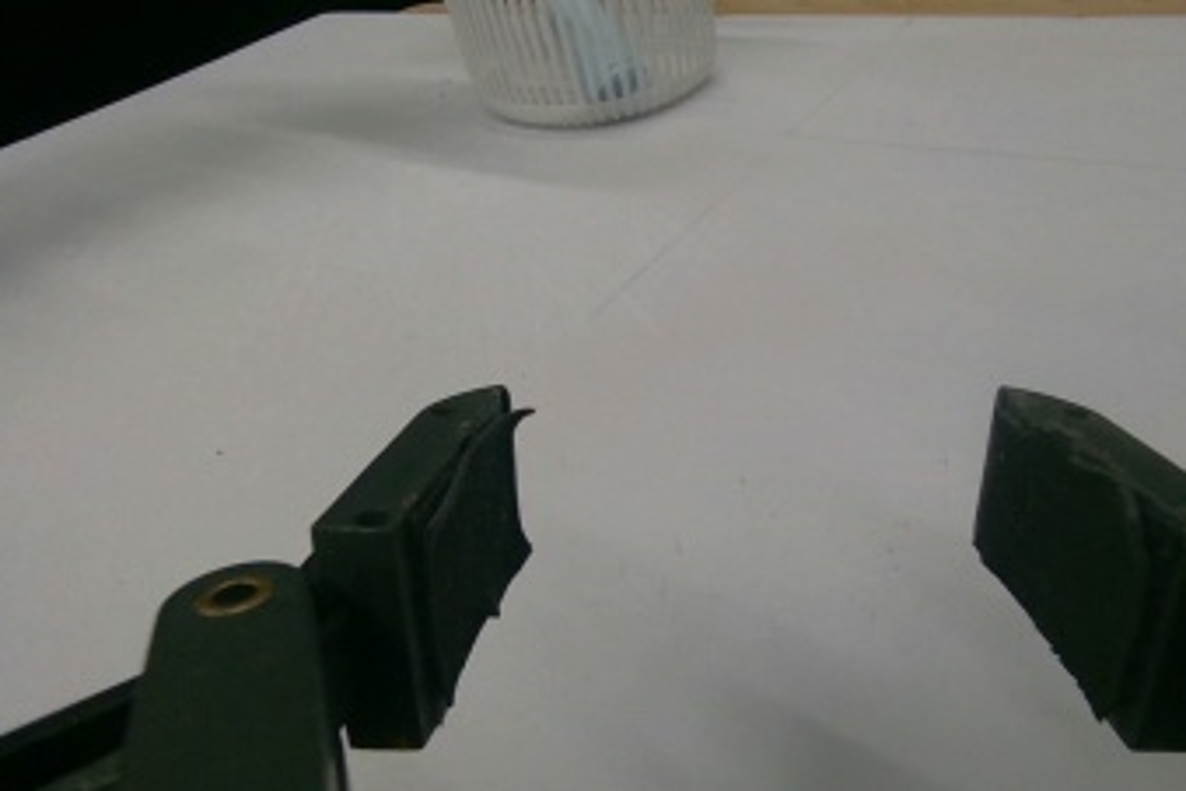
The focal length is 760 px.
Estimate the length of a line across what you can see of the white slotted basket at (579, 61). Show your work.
Actual size: about 11.5 cm
Opposite edges: (467, 63), (711, 63)
Apparent size = 711 - 467 = 244 px
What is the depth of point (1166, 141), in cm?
26.3
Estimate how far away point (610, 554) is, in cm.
16.9
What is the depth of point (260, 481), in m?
0.204
